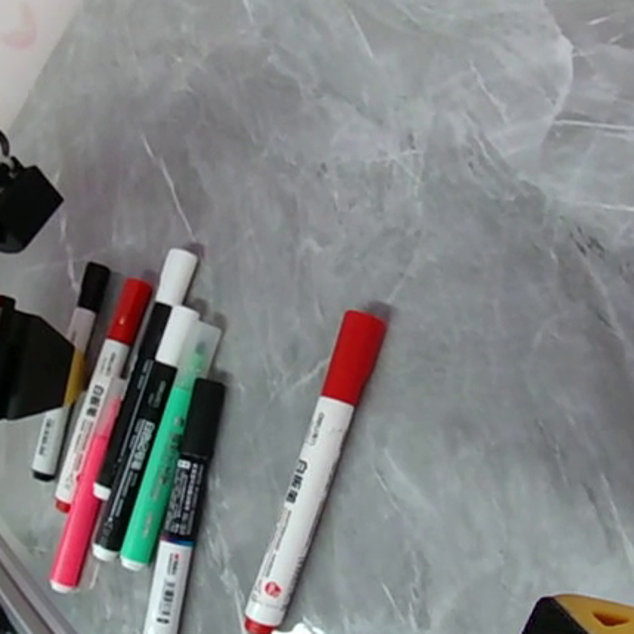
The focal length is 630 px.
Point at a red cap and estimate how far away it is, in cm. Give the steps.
Pixel: (356, 356)
Opposite edges: (342, 400), (368, 312)
Size in the image = √((368 − 342)² + (400 − 312)²) = 92 px
True size ≈ 3.8 cm
Depth = focal length × true size / size in the image = 630 × 3.8 / 92 = 26.0 cm
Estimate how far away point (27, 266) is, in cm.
48.3
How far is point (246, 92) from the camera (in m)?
0.374
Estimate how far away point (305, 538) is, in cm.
24.9
